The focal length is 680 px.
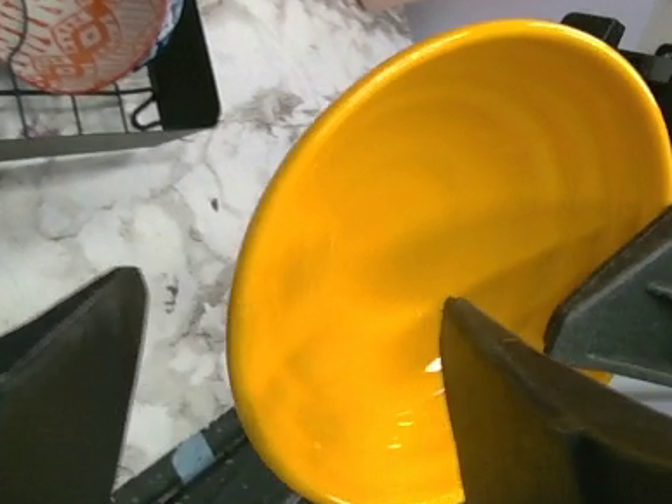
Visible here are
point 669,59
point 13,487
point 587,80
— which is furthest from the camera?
point 669,59

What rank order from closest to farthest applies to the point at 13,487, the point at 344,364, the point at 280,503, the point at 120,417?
the point at 13,487 < the point at 120,417 < the point at 344,364 < the point at 280,503

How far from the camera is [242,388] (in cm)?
14.2

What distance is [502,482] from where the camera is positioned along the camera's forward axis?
4.19 inches

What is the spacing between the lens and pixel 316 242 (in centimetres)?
16.8

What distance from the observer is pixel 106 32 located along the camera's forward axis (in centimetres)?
37.3

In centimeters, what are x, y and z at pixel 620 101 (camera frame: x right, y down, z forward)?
(6.9, -3.7, 16.5)

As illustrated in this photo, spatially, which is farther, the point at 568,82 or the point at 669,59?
the point at 669,59

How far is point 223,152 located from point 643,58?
1.106 ft

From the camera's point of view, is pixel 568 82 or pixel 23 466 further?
pixel 568 82

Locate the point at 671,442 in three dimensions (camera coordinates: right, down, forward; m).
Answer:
(0.035, 0.020, 0.072)

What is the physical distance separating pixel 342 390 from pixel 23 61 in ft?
0.886

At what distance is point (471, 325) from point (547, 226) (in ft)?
0.271

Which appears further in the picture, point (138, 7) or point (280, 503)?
point (280, 503)

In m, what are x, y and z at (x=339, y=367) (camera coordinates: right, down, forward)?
(0.001, 0.031, 0.185)

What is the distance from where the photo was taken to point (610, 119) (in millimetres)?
172

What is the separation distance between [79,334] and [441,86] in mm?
97

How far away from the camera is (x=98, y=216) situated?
1.337ft

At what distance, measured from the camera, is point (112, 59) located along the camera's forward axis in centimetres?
36.3

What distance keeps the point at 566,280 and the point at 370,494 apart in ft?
0.272

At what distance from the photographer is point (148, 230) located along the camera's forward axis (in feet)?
1.444

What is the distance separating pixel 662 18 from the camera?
0.248 metres

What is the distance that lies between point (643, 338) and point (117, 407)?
135mm
